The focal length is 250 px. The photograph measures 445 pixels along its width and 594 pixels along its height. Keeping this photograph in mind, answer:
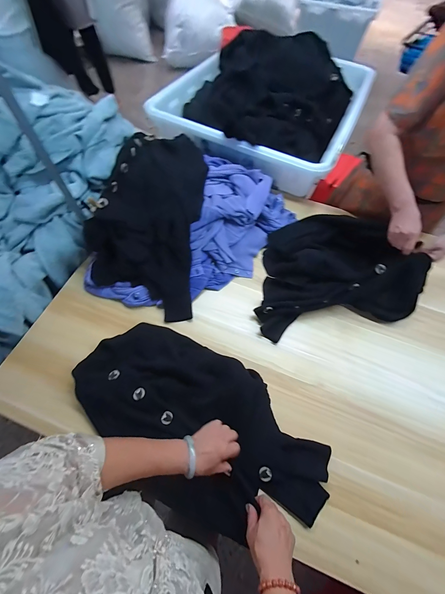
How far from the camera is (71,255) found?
0.74 m

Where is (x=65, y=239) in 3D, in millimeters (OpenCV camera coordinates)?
(-444, -162, 712)

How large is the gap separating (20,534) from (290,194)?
3.375ft

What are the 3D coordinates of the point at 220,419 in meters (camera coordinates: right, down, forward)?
(-0.003, 0.267, 0.545)

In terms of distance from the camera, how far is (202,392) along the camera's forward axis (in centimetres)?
57.6

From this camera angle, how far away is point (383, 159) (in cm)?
63.4

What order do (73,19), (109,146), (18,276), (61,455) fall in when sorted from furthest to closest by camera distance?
(73,19) → (109,146) → (18,276) → (61,455)

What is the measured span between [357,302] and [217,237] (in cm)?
45.2

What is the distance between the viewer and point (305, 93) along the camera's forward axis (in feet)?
3.67

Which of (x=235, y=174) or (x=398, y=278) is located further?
(x=235, y=174)

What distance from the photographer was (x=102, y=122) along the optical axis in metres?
0.72

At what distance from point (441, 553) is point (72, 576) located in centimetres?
82.4

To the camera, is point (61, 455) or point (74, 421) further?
point (74, 421)

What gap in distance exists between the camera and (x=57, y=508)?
22.7 centimetres

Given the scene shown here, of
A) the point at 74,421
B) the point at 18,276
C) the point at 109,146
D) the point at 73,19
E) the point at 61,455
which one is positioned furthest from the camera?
the point at 73,19

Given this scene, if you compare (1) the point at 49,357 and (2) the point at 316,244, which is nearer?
(1) the point at 49,357

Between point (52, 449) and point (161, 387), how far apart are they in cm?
28.7

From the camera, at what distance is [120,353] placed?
0.63m

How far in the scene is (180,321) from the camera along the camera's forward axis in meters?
0.70

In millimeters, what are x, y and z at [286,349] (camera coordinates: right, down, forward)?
(179, 147, 699)

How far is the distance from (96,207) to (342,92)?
3.939ft

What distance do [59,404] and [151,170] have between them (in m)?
0.67

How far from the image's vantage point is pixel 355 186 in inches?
34.14
